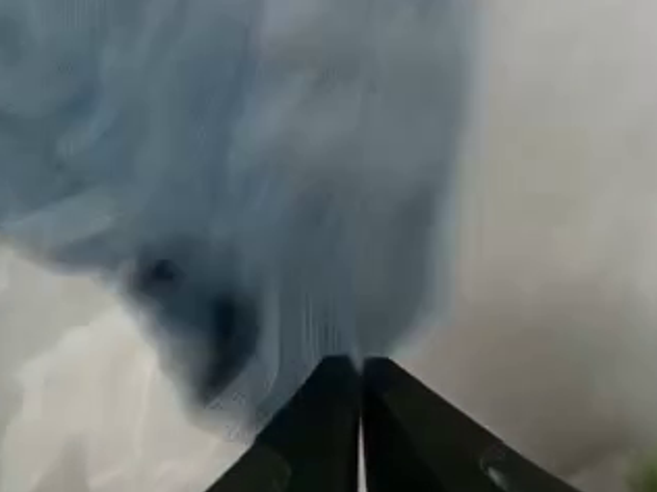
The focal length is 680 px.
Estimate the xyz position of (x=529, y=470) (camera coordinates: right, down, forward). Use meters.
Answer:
(0.020, 0.023, 0.068)

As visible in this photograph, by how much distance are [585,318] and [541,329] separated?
14mm

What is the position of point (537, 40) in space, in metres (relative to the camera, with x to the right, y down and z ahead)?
(0.059, -0.058, 0.195)

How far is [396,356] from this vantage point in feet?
0.707

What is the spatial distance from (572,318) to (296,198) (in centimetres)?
9.9

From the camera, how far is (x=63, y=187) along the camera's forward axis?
17.9 cm

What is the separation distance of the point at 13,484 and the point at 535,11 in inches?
8.81

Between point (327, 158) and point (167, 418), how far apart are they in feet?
0.334

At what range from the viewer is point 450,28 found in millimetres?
190

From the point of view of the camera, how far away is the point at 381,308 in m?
0.208

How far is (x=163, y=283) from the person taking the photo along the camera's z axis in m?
0.198

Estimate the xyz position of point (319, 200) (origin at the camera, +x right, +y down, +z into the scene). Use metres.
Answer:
(-0.003, -0.013, 0.193)

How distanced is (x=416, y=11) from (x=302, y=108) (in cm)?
4.1

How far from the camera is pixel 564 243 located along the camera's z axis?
0.212 m

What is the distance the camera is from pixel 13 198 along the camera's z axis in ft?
0.584

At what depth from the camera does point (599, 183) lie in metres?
0.208

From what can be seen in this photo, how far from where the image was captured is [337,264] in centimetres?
20.0

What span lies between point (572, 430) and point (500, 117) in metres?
0.110
